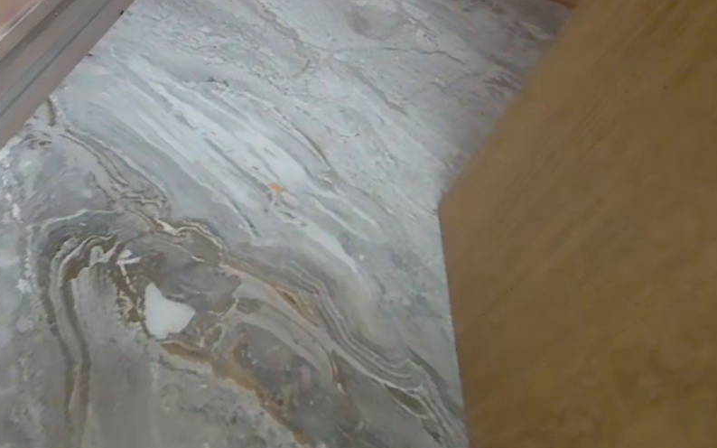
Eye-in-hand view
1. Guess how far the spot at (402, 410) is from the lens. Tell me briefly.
Approximately 24.7 centimetres.
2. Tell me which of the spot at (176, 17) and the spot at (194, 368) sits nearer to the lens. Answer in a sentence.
The spot at (194, 368) is nearer the lens.
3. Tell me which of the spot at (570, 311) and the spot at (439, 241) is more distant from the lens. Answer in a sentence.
The spot at (439, 241) is the more distant one.
